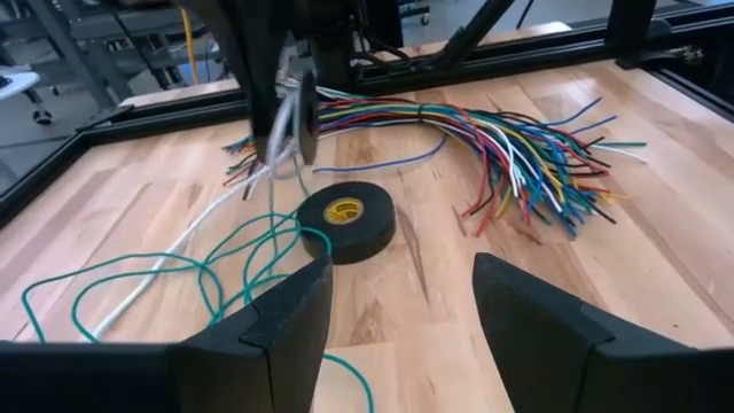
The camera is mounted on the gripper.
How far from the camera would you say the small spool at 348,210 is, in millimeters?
292
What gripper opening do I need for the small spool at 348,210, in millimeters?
57
